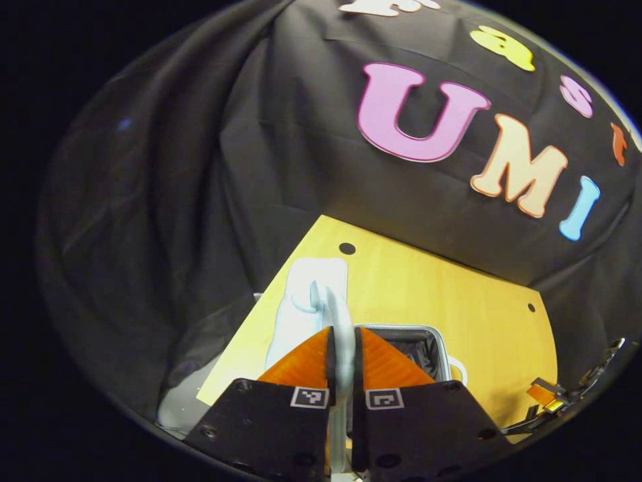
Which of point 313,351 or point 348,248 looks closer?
point 313,351

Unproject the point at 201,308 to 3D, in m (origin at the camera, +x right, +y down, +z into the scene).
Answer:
(-0.526, 0.322, 0.780)

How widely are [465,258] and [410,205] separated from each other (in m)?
0.336

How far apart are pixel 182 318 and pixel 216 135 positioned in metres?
0.773

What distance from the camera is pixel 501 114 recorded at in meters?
0.305

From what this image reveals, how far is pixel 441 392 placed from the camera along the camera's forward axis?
0.177 ft

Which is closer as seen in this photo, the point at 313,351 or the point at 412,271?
the point at 313,351

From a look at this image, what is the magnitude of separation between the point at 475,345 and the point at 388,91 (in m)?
0.818

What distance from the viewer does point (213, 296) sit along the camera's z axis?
839mm

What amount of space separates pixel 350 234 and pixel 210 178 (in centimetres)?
54.3

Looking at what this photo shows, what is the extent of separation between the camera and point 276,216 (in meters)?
0.831

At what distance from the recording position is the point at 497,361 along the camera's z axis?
0.356 metres

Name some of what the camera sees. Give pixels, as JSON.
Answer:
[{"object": "lid handle", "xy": [338, 318]}]

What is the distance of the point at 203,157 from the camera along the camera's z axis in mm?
561

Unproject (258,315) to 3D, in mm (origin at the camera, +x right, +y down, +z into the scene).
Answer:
(-141, 182, 429)

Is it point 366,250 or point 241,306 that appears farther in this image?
point 241,306

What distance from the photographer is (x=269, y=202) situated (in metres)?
0.787

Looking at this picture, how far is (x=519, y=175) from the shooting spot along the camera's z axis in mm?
398
